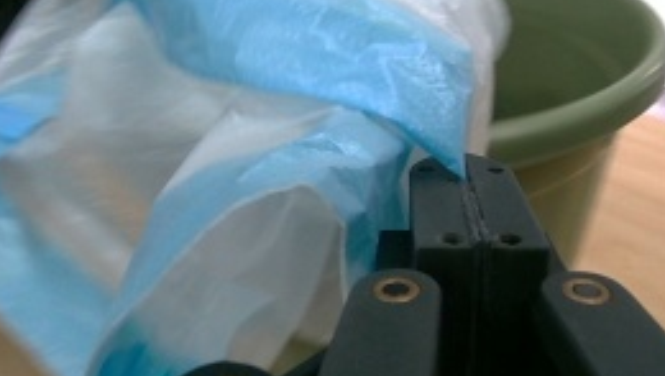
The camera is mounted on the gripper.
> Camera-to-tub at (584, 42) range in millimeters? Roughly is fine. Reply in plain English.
The tub at (584, 42) appears at a camera distance of 251 mm.
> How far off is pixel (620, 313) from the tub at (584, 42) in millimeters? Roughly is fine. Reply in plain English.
The direct distance between the tub at (584, 42) and pixel (620, 313) works out to 224 mm.
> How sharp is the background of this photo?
Soft and blurry.
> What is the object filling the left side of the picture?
It is a crumpled plastic bag.
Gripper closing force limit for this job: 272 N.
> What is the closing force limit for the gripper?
The gripper's closing force limit is 272 N.
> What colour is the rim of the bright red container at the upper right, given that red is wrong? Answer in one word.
Green.
